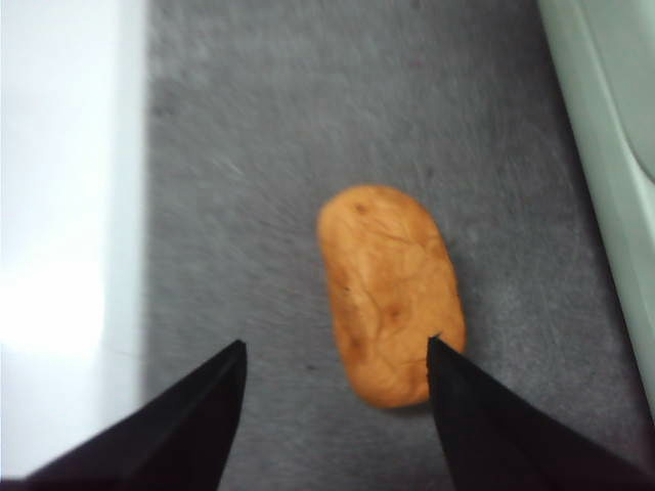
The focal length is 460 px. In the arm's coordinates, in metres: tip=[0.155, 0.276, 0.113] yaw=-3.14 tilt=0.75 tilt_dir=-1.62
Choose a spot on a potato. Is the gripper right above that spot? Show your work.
Potato: at (389, 292)
Where the gripper would land: (326, 382)
Offset right in the image ~ 0.021 m
Offset up in the image ~ 0.029 m
Image right, in the arm's axes = (cos(yaw), sin(yaw)) = (cos(-3.14), sin(-3.14)) = (-1.000, -0.002)
Image up, in the arm's axes = (-sin(yaw), cos(yaw)) = (0.002, -1.000)
Move = offset right * image right + offset up * image up = 0.021 * (-1.000, -0.002) + 0.029 * (0.002, -1.000) = (-0.021, -0.029) m
Goal = tip + move = (0.155, 0.276) + (-0.021, -0.029) = (0.134, 0.247) m
Distance to move = sqrt((-0.021)**2 + (-0.029)**2) = 0.036 m
Lined up (within 0.02 m)? 0.036 >= 0.02, so no
